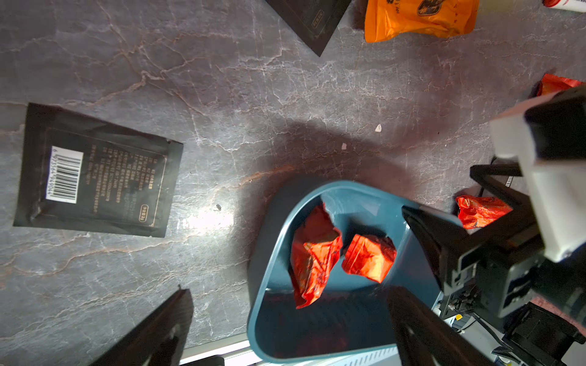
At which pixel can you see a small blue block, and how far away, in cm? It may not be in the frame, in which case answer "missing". missing
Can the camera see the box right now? Yes.
